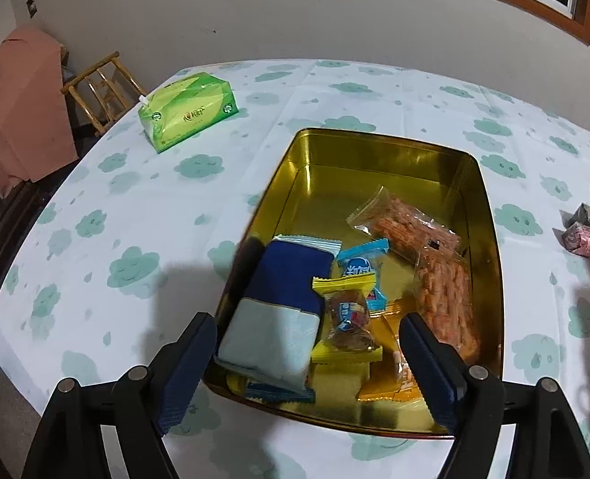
Q1. camera to the small light-blue packet at (361, 267) distance pls
A1. ~189 millimetres

Q2. Distance to the gold tin at (380, 152) exceeds distance to the yellow-wrapped snack at (347, 319) by how much?
A2. ~99 millimetres

Q3. What depth does the camera see the wooden chair at (101, 88) at?
A3. ~1144 millimetres

Q4. Find the real distance, not the image one, between the gold tin at (380, 152) and the yellow-wrapped snack at (347, 319).
A4. ~172 millimetres

Q5. What's the distance between the small light-blue packet at (361, 267) and the blue-and-pale packet at (282, 296)?
A5. ~58 millimetres

Q6. I need to know if the green tissue pack at (187, 109) is closer than 200 millimetres to the camera.
A6. no

Q7. Distance of point (243, 15) from the lens?
A7. ~929 millimetres

